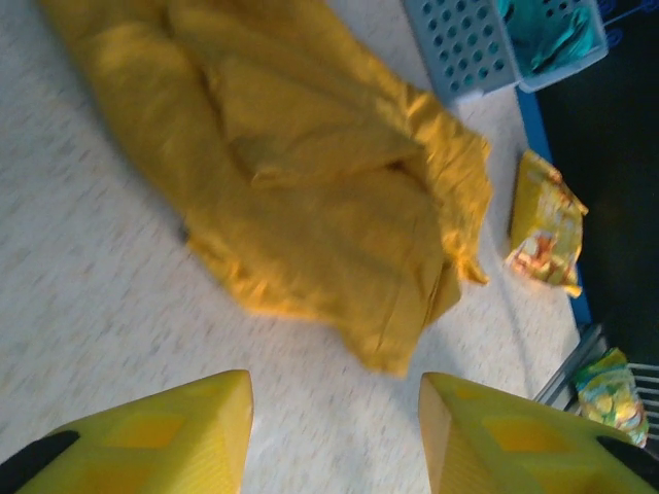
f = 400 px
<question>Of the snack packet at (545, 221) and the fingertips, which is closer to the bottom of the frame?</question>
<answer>the fingertips</answer>
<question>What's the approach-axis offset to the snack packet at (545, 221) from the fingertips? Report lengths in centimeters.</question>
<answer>35.1</answer>
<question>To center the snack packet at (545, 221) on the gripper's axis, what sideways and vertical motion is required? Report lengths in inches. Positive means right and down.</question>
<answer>(+9.3, +4.2)</answer>
